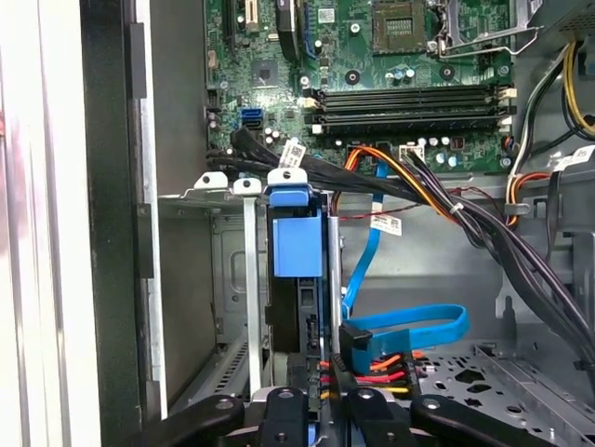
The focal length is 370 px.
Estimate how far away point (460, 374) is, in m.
0.271
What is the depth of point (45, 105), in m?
0.338
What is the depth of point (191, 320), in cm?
25.2
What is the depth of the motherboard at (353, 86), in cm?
29.3
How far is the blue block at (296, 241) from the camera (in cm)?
16.6
